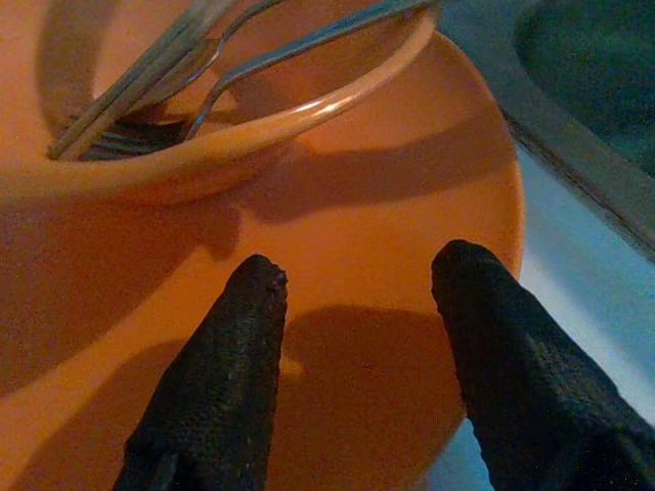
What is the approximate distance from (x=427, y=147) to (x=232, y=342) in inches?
4.17

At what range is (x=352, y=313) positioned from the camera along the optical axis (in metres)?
0.114

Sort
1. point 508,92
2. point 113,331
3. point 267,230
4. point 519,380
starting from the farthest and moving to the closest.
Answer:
point 508,92
point 267,230
point 113,331
point 519,380

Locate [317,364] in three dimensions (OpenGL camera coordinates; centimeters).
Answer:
(-0.3, -2.9, -10.5)

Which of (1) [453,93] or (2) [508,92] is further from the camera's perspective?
(2) [508,92]

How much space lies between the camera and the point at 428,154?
145 mm

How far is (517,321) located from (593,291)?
83 millimetres

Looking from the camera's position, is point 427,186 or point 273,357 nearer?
point 273,357

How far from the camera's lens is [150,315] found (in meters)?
0.118

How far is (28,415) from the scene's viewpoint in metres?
0.097

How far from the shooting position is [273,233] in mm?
138

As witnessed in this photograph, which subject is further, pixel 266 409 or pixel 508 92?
pixel 508 92

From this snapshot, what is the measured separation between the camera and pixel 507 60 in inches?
8.43

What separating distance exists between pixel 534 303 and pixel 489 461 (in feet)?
0.091

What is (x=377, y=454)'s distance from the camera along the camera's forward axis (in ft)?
0.276

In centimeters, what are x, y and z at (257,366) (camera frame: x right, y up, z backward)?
(-1.2, -1.9, -6.9)

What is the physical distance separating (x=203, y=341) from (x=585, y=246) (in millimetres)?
131

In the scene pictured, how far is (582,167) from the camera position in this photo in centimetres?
16.3

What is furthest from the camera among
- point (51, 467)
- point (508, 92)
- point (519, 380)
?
point (508, 92)

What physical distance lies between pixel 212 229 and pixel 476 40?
0.601ft

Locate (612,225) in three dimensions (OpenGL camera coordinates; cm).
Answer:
(10.0, 0.9, -14.7)

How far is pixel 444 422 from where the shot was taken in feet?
0.278
